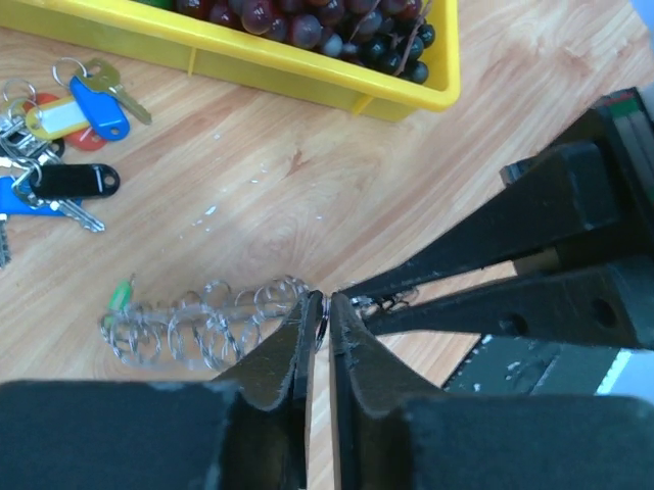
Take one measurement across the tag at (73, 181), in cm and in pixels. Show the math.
Actual span ≈ 2.2 cm
Opposite edges: (73, 164), (75, 199)
Apparent span = sqrt((75 - 73)^2 + (199 - 164)^2) = 35 px
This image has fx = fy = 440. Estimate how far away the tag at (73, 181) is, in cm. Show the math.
Distance from the camera = focal length * actual span / apparent span = 440 * 2.2 / 35 = 27.7 cm
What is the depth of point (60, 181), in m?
0.26
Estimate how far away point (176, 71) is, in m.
0.31
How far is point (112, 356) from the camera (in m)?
0.26
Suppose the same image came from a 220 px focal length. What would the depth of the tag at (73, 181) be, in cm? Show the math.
Distance from the camera = focal length * actual span / apparent span = 220 * 2.2 / 35 = 13.8 cm
